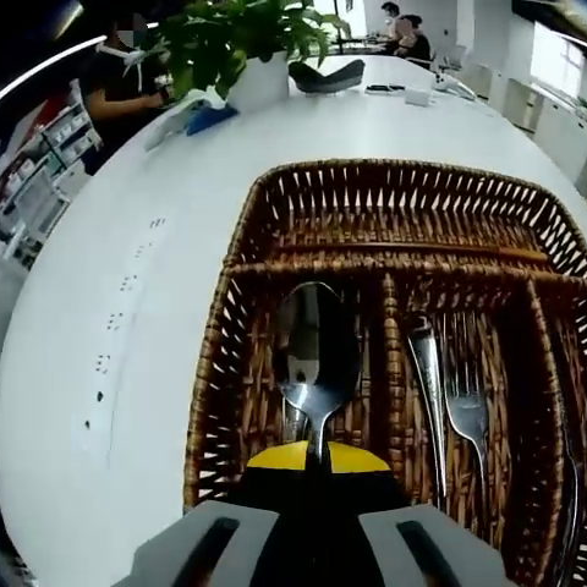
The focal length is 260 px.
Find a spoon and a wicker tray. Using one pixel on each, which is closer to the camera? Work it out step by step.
Spoon: pixel (314, 343), depth: about 12.4 cm
Wicker tray: pixel (407, 237), depth: about 18.1 cm
Depths: 12.4 < 18.1
Closer to the camera: spoon
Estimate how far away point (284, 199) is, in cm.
18.5
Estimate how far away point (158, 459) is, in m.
0.135
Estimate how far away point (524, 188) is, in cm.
14.5
